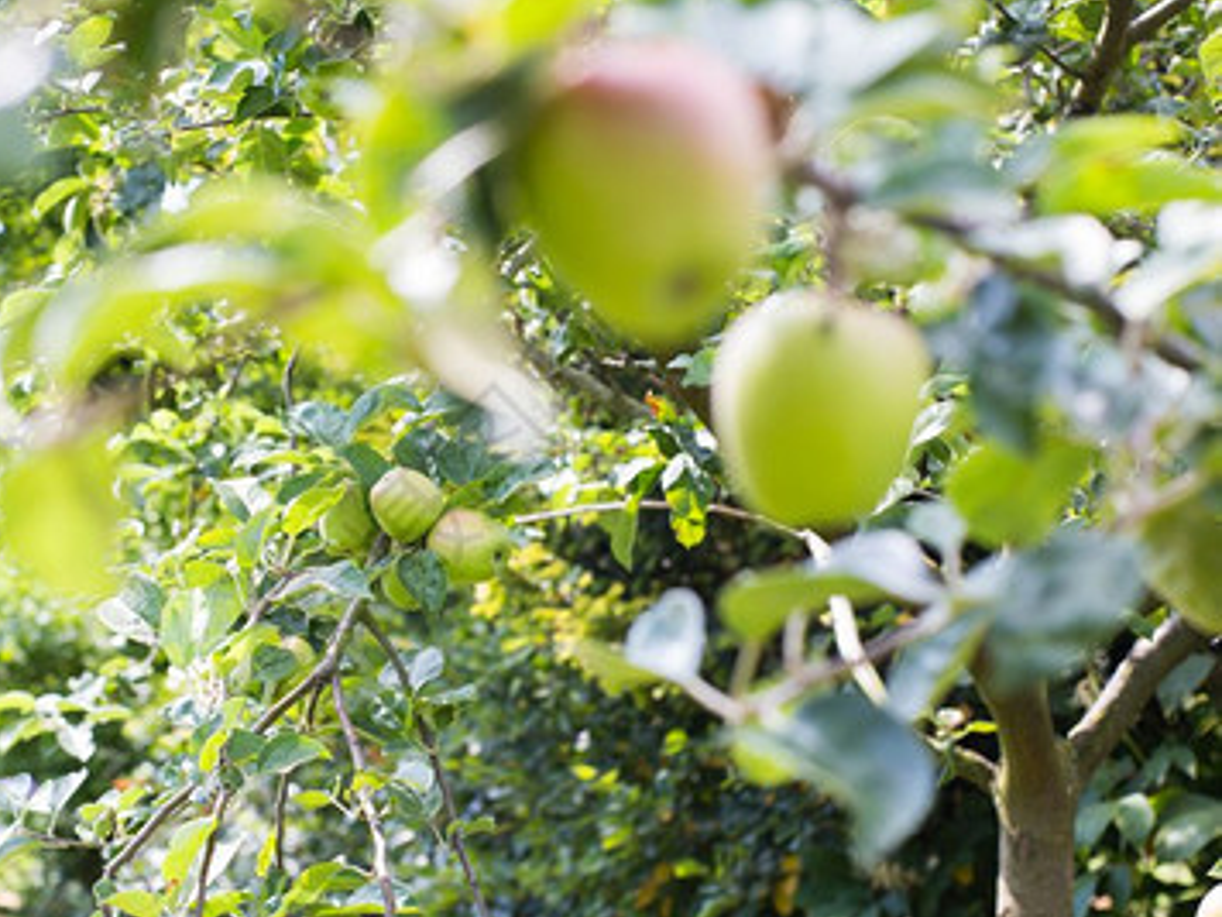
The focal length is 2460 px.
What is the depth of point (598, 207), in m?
0.569
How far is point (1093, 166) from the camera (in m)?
0.588
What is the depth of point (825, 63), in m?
0.573
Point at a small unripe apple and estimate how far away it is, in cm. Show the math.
Location: (647, 180)
Edge pixels: (633, 39), (664, 348)
Size in the image = sqrt((664 - 633)^2 + (348 - 39)^2) = 311 px
Real size ≈ 7.2 cm
Depth = focal length * real size / size in the image = 2460 * 7.2 / 311 = 57.0 cm
